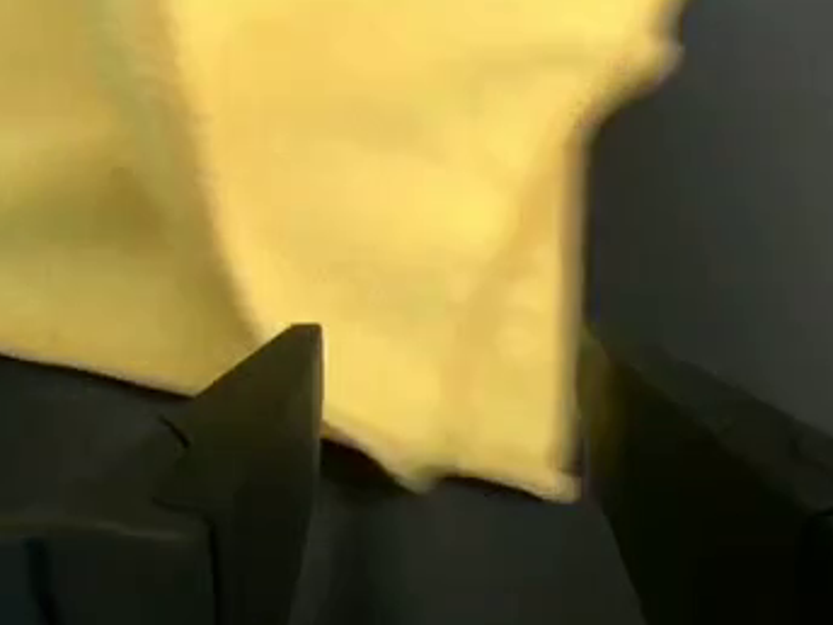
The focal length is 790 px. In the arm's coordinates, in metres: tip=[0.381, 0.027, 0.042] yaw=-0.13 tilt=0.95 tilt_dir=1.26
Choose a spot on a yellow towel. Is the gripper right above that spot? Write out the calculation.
Yellow towel: pixel (161, 158)
Going straight down, the gripper lands at: (364, 450)
Offset right in the image ≈ -0.045 m
Offset up in the image ≈ 0.048 m
Image right, in the arm's axes = (cos(yaw), sin(yaw)) = (cos(-0.13), sin(-0.13)) = (0.992, -0.130)
Image up, in the arm's axes = (-sin(yaw), cos(yaw)) = (0.130, 0.992)
Move = offset right × image right + offset up × image up = -0.045 × (0.992, -0.130) + 0.048 × (0.130, 0.992) = (-0.038, 0.053) m
Target = tip + move = (0.381, 0.027) + (-0.038, 0.053) = (0.343, 0.080) m
Length of the move = √((-0.038)² + 0.053²) = 0.065 m
Lined up (within 0.02 m)? 0.065 ≥ 0.02, so no
